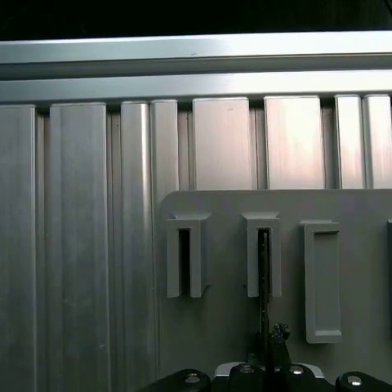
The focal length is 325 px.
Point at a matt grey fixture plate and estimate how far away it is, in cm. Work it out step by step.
Location: (359, 359)
Endpoints: (327, 190), (327, 374)
Apparent span = 374 - 190 = 184 px
Real span: about 9.6 cm
Distance from the camera = focal length * real span / apparent span = 325 * 9.6 / 184 = 17.0 cm
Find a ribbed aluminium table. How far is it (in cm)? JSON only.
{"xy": [221, 139], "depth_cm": 17.7}
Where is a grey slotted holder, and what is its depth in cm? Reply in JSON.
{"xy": [263, 223], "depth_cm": 15.1}
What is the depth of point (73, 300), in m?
0.172
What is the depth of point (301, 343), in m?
0.167
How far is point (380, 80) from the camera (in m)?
0.180
